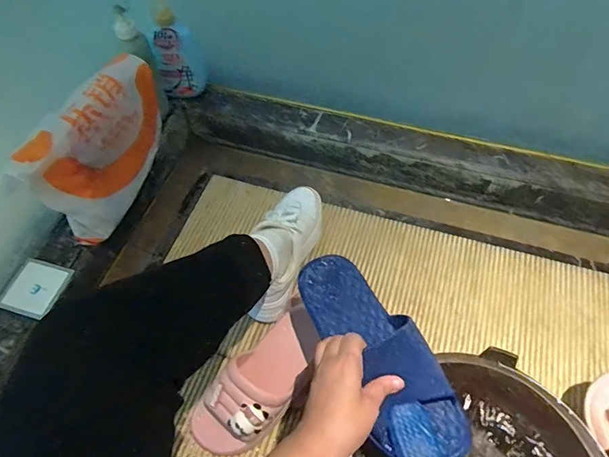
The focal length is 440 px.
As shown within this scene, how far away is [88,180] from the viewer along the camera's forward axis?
679mm

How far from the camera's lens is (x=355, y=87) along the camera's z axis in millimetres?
973

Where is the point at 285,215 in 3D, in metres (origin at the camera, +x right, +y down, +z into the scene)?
(-0.031, -0.021, 0.721)

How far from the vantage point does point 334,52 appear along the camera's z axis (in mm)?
938

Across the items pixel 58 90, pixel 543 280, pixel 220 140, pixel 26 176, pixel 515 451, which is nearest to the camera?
pixel 515 451

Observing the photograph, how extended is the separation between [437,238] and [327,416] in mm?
520

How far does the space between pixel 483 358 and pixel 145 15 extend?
73.6 cm

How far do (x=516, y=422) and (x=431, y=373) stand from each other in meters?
0.165

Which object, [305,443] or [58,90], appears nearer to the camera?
[305,443]

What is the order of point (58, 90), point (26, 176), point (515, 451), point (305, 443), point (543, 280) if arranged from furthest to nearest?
point (543, 280) > point (58, 90) > point (26, 176) > point (515, 451) > point (305, 443)

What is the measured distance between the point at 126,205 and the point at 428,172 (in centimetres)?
56.5

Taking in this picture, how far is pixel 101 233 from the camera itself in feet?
2.451

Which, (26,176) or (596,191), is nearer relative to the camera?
(26,176)

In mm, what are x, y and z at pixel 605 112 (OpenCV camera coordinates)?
(514, -199, 769)

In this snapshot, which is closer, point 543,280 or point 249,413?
point 249,413

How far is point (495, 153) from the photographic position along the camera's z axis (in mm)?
819

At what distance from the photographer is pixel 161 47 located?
809 millimetres

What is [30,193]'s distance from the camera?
0.626 meters

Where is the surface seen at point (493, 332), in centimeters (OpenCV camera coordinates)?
(31.2, 17.1, 73.9)

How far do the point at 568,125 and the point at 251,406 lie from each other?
28.36 inches

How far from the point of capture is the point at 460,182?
86.3 centimetres

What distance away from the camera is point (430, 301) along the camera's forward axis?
2.534 ft

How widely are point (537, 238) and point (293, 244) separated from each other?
481 mm
